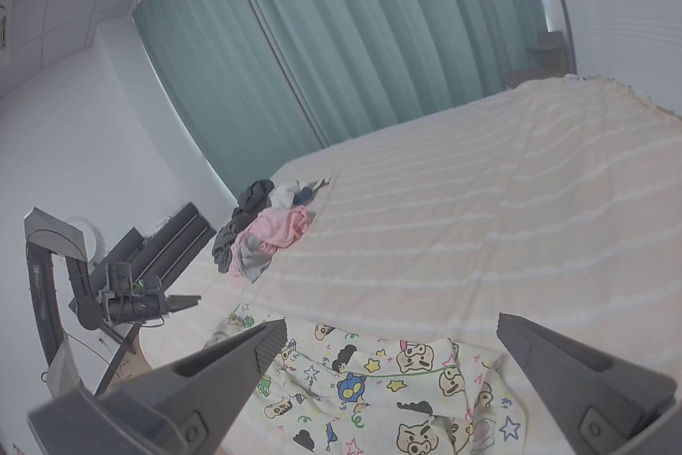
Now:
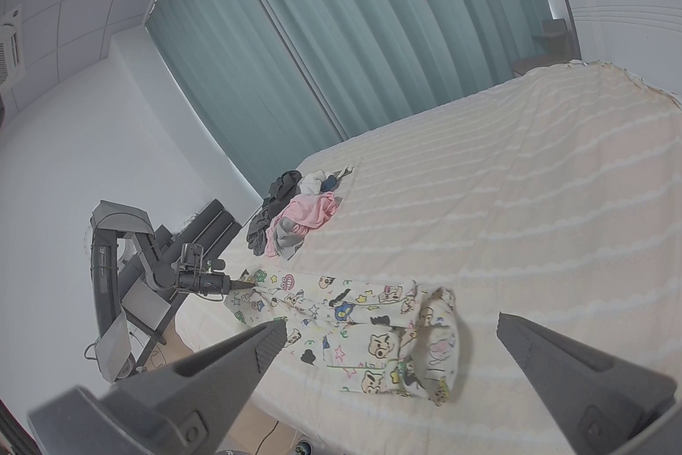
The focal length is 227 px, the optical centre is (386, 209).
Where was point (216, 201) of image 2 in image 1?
[191, 204]
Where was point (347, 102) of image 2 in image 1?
[330, 107]
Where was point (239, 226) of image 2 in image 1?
[213, 233]
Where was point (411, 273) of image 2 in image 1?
[390, 316]
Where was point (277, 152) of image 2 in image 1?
[255, 156]
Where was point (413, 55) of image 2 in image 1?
[402, 62]
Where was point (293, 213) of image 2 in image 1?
[260, 229]
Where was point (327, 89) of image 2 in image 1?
[310, 93]
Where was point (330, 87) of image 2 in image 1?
[313, 91]
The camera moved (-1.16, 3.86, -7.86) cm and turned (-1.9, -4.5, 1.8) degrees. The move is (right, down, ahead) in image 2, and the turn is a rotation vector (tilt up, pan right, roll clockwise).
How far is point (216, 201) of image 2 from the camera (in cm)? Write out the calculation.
Same point in image 1: (191, 204)
Lens distortion: too large to triangulate
Estimated depth ≈ 228.3 cm
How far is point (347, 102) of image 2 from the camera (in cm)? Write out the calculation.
Same point in image 1: (330, 107)
Lens distortion: too large to triangulate
Estimated depth ≈ 166.8 cm
